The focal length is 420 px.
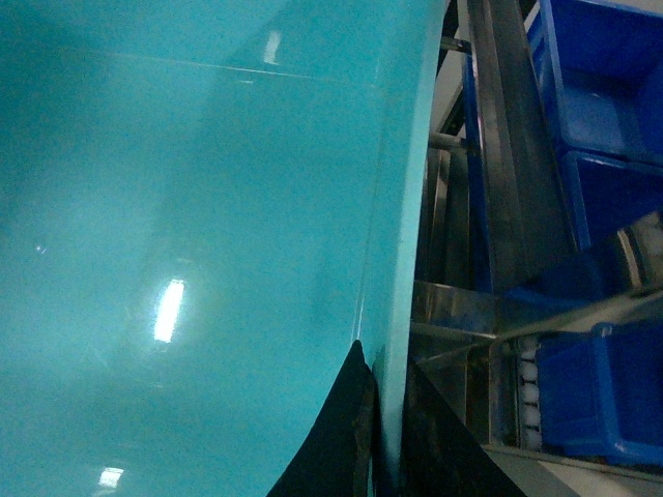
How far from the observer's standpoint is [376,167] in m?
0.20

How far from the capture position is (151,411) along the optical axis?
16.4cm

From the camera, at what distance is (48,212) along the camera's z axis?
0.604 ft

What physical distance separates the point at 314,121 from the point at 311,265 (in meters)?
0.07

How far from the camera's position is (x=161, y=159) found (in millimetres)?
193

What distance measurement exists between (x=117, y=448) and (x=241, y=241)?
0.10 m

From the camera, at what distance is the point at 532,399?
2.068 ft

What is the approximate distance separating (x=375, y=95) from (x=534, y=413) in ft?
1.92

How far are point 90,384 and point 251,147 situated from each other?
0.12 meters

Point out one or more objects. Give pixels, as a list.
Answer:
- bin stand crates [596, 72]

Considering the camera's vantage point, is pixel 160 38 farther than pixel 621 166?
No

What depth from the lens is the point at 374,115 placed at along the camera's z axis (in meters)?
0.20

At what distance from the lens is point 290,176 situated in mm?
193

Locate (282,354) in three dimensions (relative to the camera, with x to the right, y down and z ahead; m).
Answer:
(-0.023, 0.040, 0.172)

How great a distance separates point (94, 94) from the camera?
0.20m

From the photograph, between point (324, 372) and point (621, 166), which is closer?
point (324, 372)

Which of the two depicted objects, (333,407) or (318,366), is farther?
(318,366)

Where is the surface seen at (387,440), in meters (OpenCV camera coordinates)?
(0.009, 0.035, 0.078)
